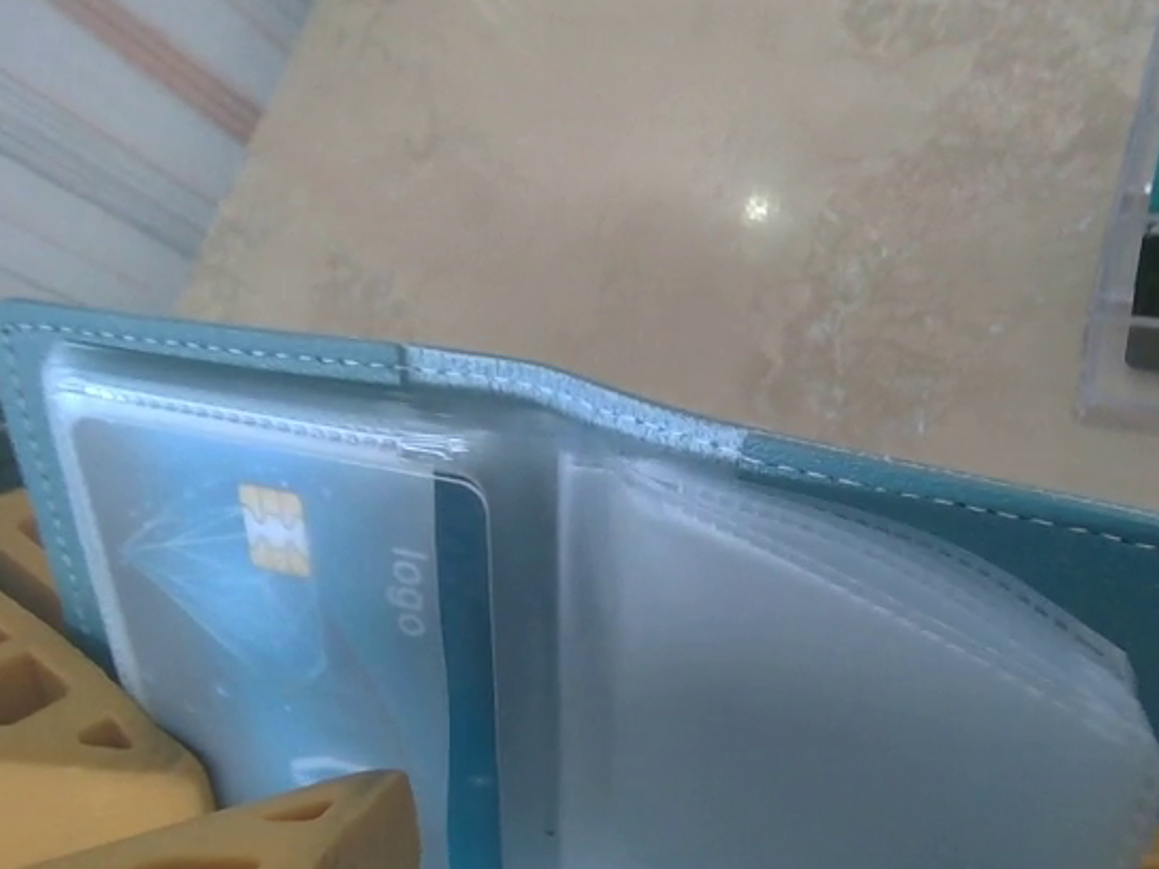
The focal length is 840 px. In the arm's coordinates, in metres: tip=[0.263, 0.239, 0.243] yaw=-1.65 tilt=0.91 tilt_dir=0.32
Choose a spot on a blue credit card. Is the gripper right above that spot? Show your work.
Blue credit card: at (278, 618)
Where the gripper would land: (682, 808)
Gap right in the picture ≈ -0.045 m
Gap up in the picture ≈ 0.021 m
Picture right, in the arm's axes = (cos(yaw), sin(yaw)) = (cos(-1.65), sin(-1.65)) = (-0.079, -0.997)
Picture up, in the arm's axes = (-sin(yaw), cos(yaw)) = (0.997, -0.079)
Move = gap right × picture right + gap up × picture up = -0.045 × (-0.079, -0.997) + 0.021 × (0.997, -0.079) = (0.024, 0.043) m
Goal = tip + move = (0.263, 0.239) + (0.024, 0.043) = (0.287, 0.282) m
Distance to move = √(0.024² + 0.043²) = 0.049 m
Lined up (within 0.02 m)? 0.049 ≥ 0.02, so no
